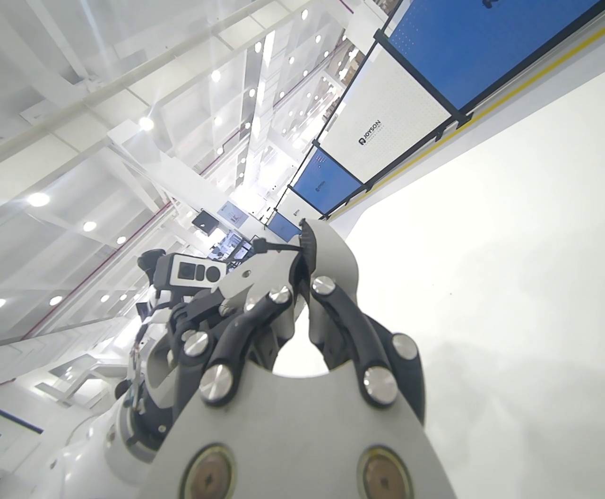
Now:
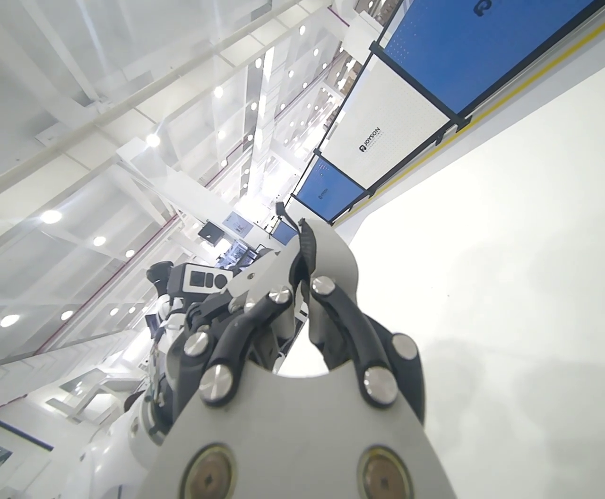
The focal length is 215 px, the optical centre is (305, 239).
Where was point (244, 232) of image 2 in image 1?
[239, 222]
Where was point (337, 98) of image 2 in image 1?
[337, 88]
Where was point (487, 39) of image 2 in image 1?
[493, 34]
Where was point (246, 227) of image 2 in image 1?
[242, 217]
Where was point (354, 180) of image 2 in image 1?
[352, 173]
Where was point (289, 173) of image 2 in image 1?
[286, 164]
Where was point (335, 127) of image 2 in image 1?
[335, 118]
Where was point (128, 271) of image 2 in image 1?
[120, 257]
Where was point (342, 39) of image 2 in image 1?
[345, 27]
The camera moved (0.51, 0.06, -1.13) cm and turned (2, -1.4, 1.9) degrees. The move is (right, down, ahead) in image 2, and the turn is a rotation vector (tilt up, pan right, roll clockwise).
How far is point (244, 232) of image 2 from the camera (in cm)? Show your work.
In image 1: (239, 222)
Lens distortion: small
Without the rotation = (239, 222) rotated by (-2, 1.4, -1.9) degrees = (244, 232)
Shift in x = 244 - 244 = 0 px, too small to triangulate
Estimated depth ≈ 514.5 cm
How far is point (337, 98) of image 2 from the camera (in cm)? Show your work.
In image 1: (337, 88)
Lens distortion: small
Without the rotation = (337, 88) rotated by (-2, 1.4, -1.9) degrees = (337, 97)
Shift in y = 97 - 98 = -1 px, too small to triangulate
Estimated depth ≈ 745.0 cm
